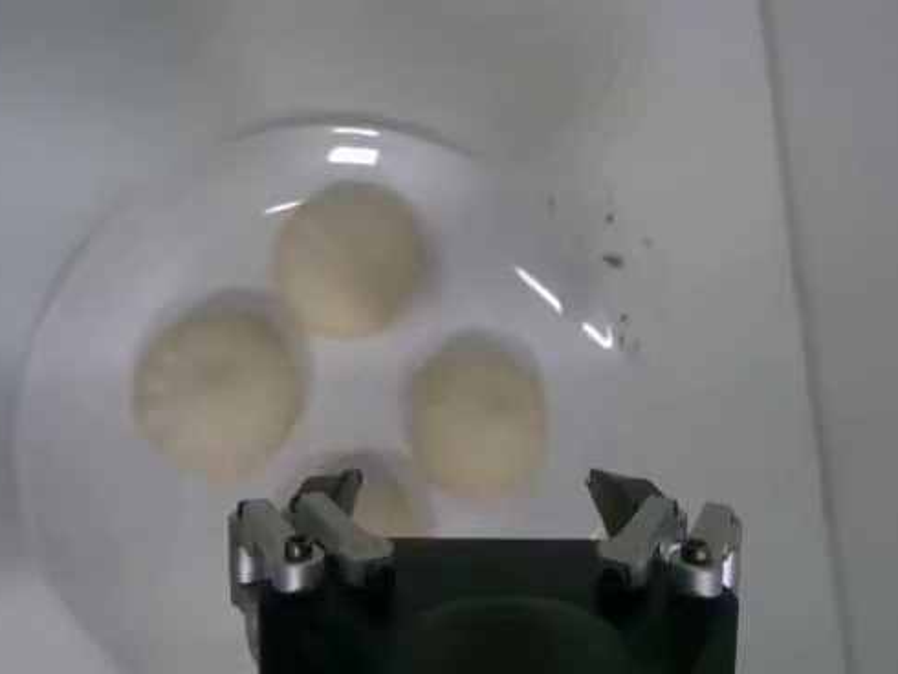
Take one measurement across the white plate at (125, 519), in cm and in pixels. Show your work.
Actual span ~ 28.2 cm
Edges: (22, 488), (536, 291)
Apparent span = sqrt((536 - 22)**2 + (488 - 291)**2) = 550 px
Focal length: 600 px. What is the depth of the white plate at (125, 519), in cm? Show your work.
Distance from the camera = focal length * actual span / apparent span = 600 * 28.2 / 550 = 30.8 cm
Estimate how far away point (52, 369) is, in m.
0.29
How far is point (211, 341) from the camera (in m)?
0.31
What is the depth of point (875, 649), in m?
0.38
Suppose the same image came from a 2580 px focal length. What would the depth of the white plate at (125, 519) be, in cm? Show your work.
Distance from the camera = focal length * actual span / apparent span = 2580 * 28.2 / 550 = 132.3 cm
